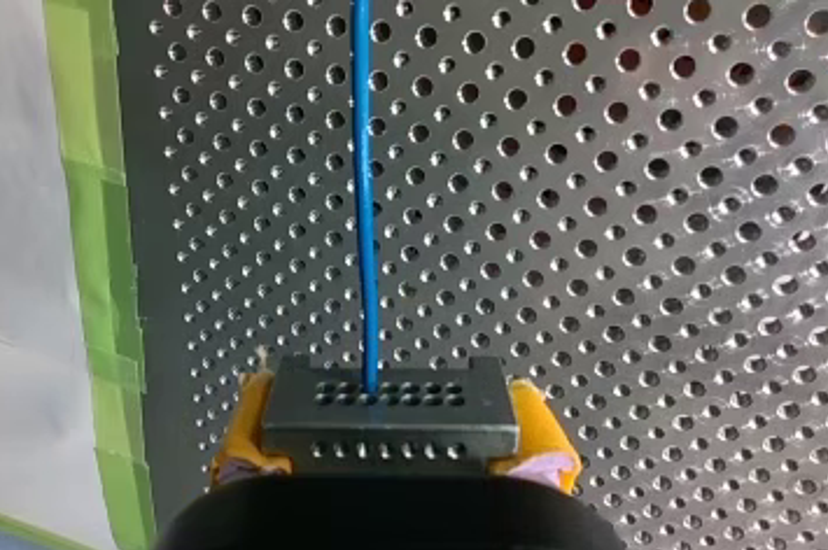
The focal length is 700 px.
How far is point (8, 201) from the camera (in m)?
0.42
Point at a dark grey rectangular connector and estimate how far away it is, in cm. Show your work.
Location: (434, 425)
Edge pixels: (265, 414), (514, 417)
Size in pixels = √((514 - 265)² + (417 - 414)²) = 249 px
True size ≈ 4.0 cm
Distance from the camera = focal length · true size / size in pixels = 700 · 4.0 / 249 = 11.2 cm
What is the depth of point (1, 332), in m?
0.49
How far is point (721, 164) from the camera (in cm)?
27.7
